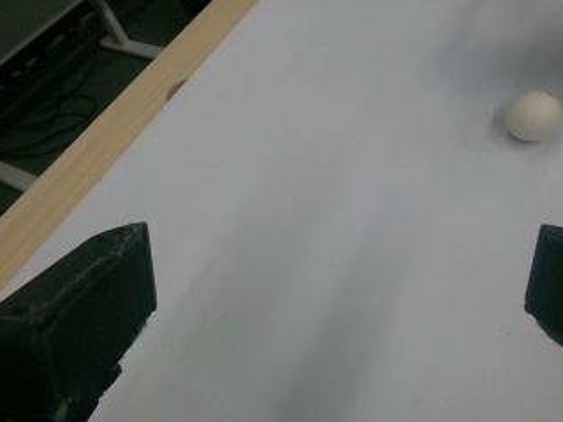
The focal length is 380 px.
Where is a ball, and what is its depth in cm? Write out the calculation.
Pixel: (533, 115)
Edges: (532, 90), (532, 141)
Apparent size = 141 − 90 = 51 px
Physical size ≈ 4.0 cm
Distance from the camera = focal length × physical size ÷ apparent size = 380 × 4.0 ÷ 51 = 29.8 cm
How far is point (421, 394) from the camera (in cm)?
23.7
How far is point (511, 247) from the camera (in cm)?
27.8
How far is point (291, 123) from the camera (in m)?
0.38
